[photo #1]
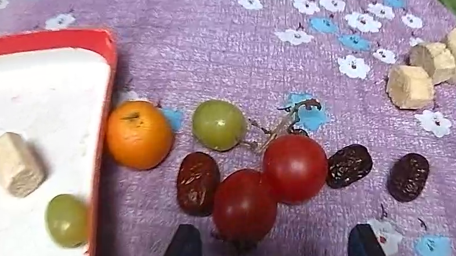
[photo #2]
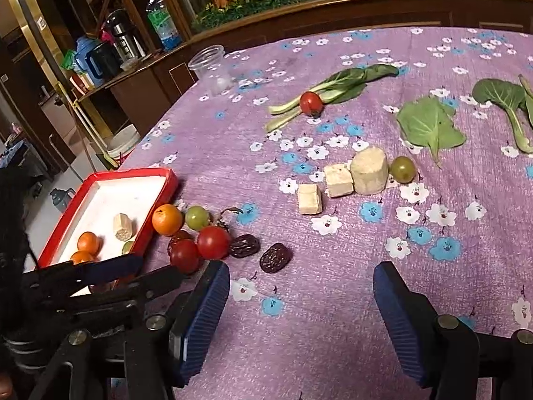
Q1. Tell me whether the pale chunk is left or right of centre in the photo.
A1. right

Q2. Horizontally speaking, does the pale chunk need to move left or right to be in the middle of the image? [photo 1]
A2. right

